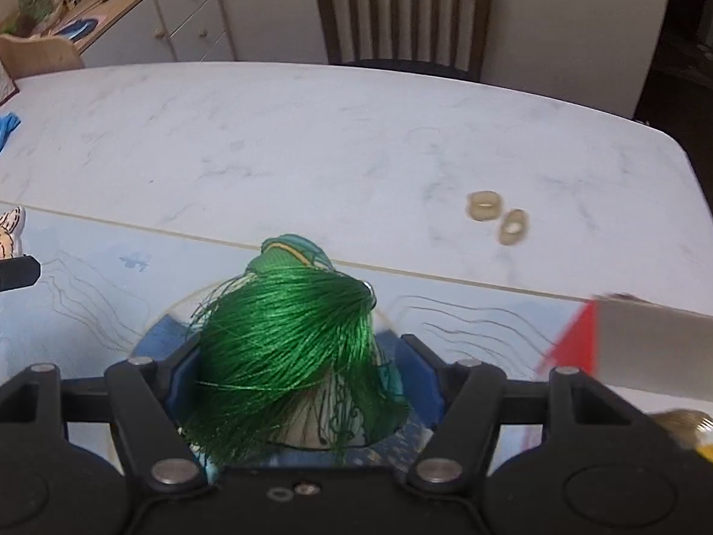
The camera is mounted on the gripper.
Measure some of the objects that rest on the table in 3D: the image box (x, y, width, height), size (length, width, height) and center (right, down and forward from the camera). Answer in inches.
beige tape roll: [498, 209, 31, 37]; [1.0, 0.7, 0.6]; [5.6, -1.3, 15.2] in
beige tape roll: [467, 191, 36, 30]; [1.1, 0.8, 0.6]; [4.7, -2.1, 15.8] in

